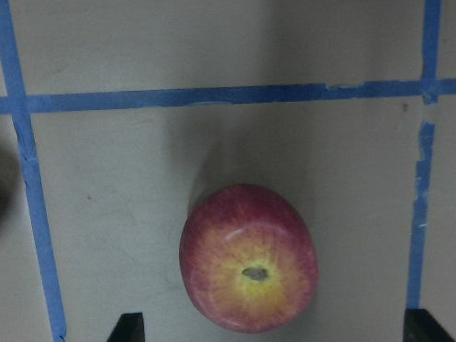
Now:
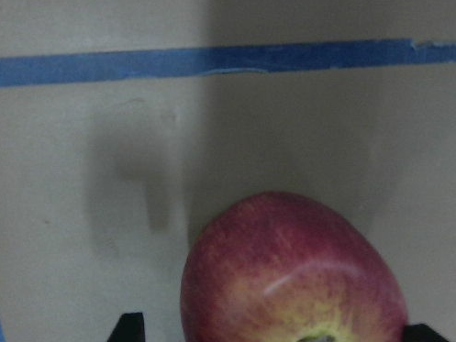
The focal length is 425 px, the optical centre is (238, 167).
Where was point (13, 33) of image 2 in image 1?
[75, 79]
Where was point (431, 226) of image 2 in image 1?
[351, 210]
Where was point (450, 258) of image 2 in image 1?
[367, 234]
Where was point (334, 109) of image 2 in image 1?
[277, 128]
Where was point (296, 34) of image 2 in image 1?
[249, 80]
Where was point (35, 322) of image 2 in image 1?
[78, 267]
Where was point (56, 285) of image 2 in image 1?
[93, 242]
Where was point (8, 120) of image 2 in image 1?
[69, 132]
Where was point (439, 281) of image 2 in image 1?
[361, 252]
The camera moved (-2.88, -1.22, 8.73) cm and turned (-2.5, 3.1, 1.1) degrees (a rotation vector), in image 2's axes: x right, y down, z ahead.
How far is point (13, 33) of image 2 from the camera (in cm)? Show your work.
In image 1: (75, 79)
Lens distortion: small
With the camera's turn undone = (75, 79) rotated by (2.5, -3.1, -1.1) degrees = (44, 61)
Shift in x = 44 − 13 = 31 px
Pixels from centre = 44 − 238 = -194 px
Depth = (focal length × move right − pixels from centre × move ahead) ÷ shift = (425 × (-2.88) − (-194) × 8.73) ÷ 31 = (-1224 − (-1693.62)) ÷ 31 = 469.62 ÷ 31 = 15.1 cm
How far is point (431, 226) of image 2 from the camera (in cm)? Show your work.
In image 1: (351, 210)
Lens distortion: small
With the camera's turn undone = (351, 210) rotated by (2.5, -3.1, -1.1) degrees = (327, 189)
Shift in x = 327 − 431 = -104 px
Pixels from centre = 327 − 238 = 89 px
Depth = (focal length × move right − pixels from centre × move ahead) ÷ shift = (425 × (-2.88) − 89 × 8.73) ÷ (-104) = (-1224 − 776.97) ÷ (-104) = -2000.97 ÷ (-104) = 19.2 cm
